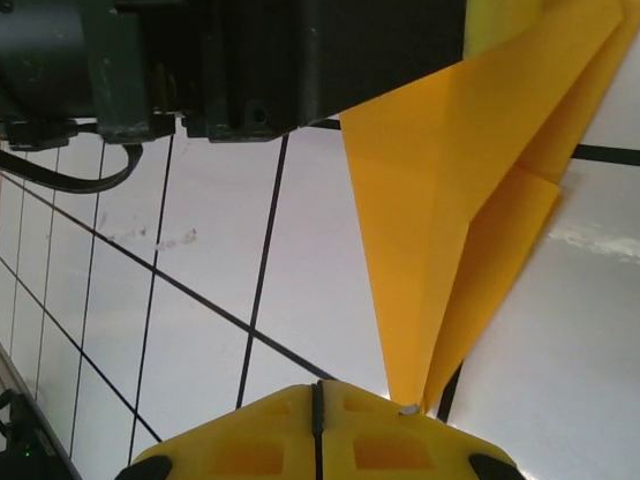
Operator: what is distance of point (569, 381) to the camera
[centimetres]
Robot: 12.6 cm
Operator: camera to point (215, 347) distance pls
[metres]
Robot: 0.238 m
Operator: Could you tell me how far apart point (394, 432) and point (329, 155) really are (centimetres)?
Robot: 13.1 cm
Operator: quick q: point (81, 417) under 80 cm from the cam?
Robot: yes
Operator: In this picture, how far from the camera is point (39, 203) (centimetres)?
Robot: 44.0 cm
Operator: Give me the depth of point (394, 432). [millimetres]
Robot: 71 mm
